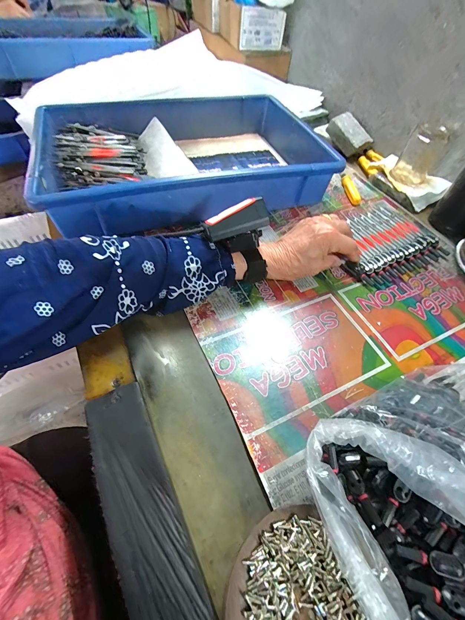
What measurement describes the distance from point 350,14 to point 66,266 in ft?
2.297

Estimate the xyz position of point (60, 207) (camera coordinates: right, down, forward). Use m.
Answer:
(-0.196, -0.116, 0.307)

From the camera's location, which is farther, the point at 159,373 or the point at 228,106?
the point at 228,106

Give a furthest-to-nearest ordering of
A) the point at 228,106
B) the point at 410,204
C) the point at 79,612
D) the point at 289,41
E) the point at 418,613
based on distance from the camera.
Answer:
the point at 289,41
the point at 228,106
the point at 410,204
the point at 79,612
the point at 418,613

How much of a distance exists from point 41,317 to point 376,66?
0.684 meters

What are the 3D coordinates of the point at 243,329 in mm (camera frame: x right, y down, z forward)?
(13, 23, 308)

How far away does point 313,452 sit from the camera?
21.3cm

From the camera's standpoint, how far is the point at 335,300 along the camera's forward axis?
34.0cm

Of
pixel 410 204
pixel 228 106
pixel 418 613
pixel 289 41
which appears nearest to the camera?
pixel 418 613

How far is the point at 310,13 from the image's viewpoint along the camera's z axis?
0.583m

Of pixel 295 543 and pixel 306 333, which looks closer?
pixel 295 543

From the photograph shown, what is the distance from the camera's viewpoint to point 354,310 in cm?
33.3

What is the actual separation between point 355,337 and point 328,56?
0.643m

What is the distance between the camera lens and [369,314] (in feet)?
1.086

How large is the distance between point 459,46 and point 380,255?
0.335 meters

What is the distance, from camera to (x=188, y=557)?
0.613ft

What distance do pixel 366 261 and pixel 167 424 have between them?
31.9 cm

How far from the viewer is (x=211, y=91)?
1.764 feet

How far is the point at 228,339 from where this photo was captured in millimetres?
300

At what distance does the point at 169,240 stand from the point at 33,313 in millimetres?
138

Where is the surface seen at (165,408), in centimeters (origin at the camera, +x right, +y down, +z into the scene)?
(-6.3, 9.3, 25.3)

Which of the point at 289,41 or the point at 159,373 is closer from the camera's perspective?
the point at 159,373

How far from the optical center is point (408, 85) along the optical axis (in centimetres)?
46.7
